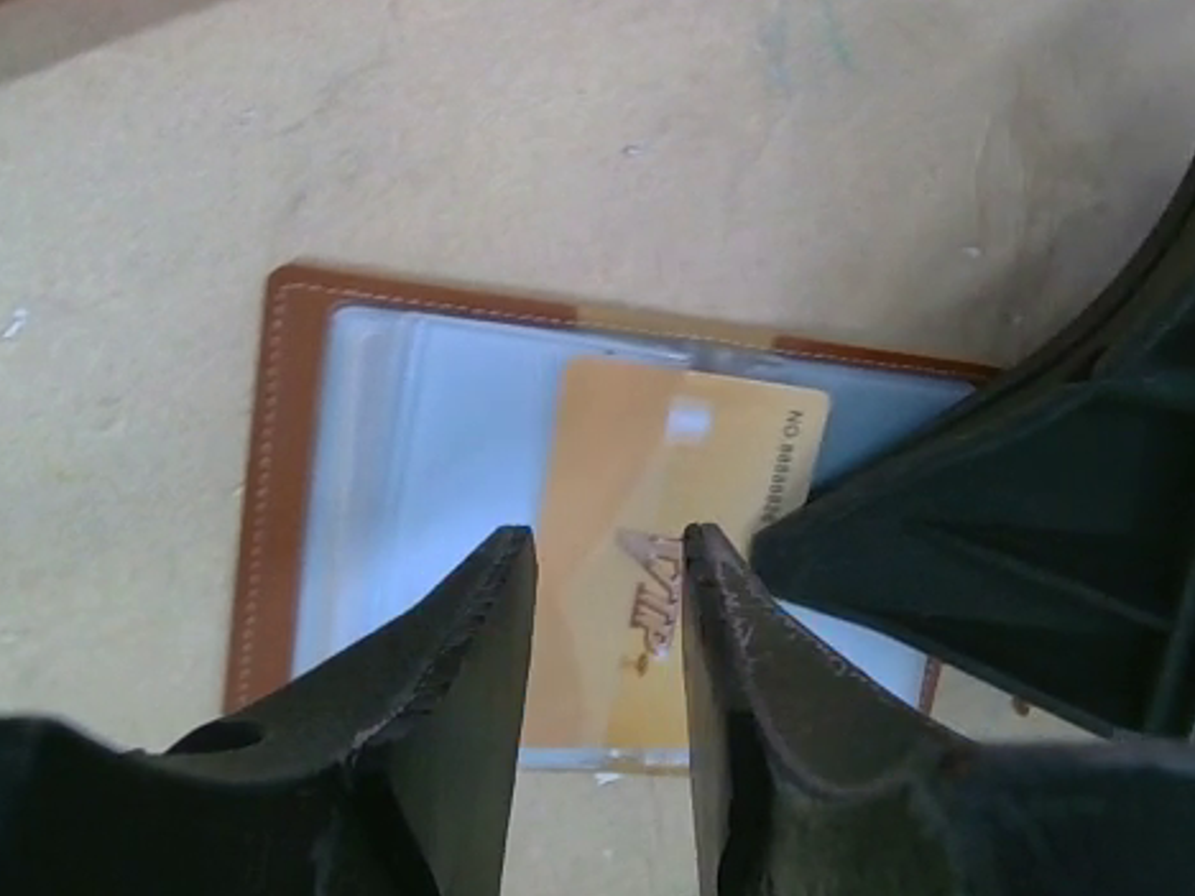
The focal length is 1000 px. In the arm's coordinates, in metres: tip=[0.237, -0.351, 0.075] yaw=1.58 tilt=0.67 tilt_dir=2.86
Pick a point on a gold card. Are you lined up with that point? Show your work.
Gold card: pixel (662, 448)
Going straight down, the gripper lands at: (558, 457)
Offset right in the picture: about 0.020 m
Offset up in the picture: about 0.002 m
Picture right, in the arm's axes = (cos(yaw), sin(yaw)) = (cos(1.58), sin(1.58)) = (-0.009, 1.000)
Picture up, in the arm's axes = (-sin(yaw), cos(yaw)) = (-1.000, -0.009)
Move = offset right * picture right + offset up * picture up = 0.020 * (-0.009, 1.000) + 0.002 * (-1.000, -0.009) = (-0.002, 0.020) m
New position = tip + move = (0.237, -0.351) + (-0.002, 0.020) = (0.235, -0.331) m
Distance to move = sqrt((-0.002)^2 + 0.020^2) = 0.02010 m
Lined up (within 0.02 m)? 0.02010 >= 0.02, so no
